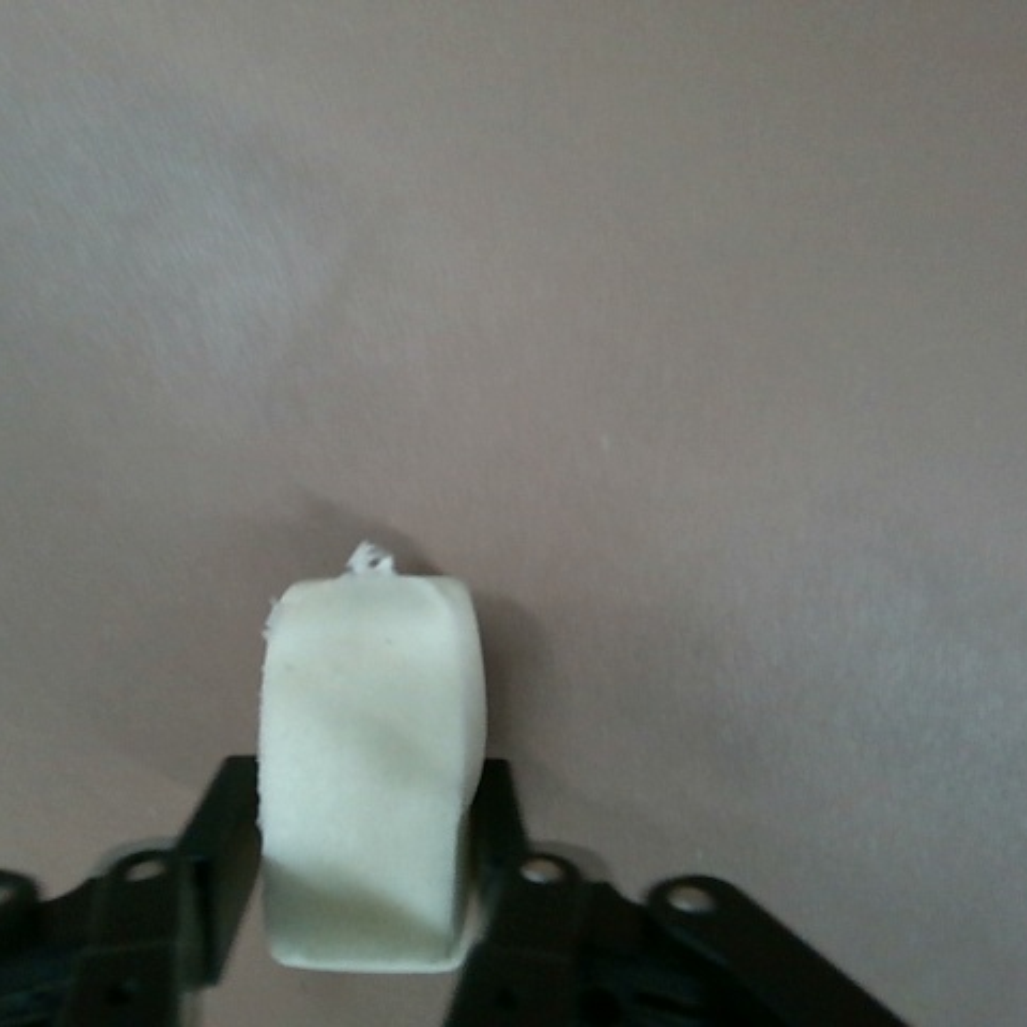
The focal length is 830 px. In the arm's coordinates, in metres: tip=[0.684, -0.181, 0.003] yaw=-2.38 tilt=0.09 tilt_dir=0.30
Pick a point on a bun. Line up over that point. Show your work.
Bun: at (371, 773)
Going straight down, the gripper lands at: (363, 836)
Offset right in the image ~ 0.006 m
Offset up in the image ~ 0.023 m
Image right, in the arm's axes = (cos(yaw), sin(yaw)) = (cos(-2.38), sin(-2.38)) = (-0.724, -0.690)
Image up, in the arm's axes = (-sin(yaw), cos(yaw)) = (0.690, -0.724)
Move = offset right * image right + offset up * image up = 0.006 * (-0.724, -0.690) + 0.023 * (0.690, -0.724) = (0.012, -0.021) m
Target = tip + move = (0.684, -0.181) + (0.012, -0.021) = (0.696, -0.202) m
Distance to move = sqrt(0.012**2 + (-0.021)**2) = 0.024 m
Lined up before moving (within 0.02 m)? 0.024 >= 0.02, so no
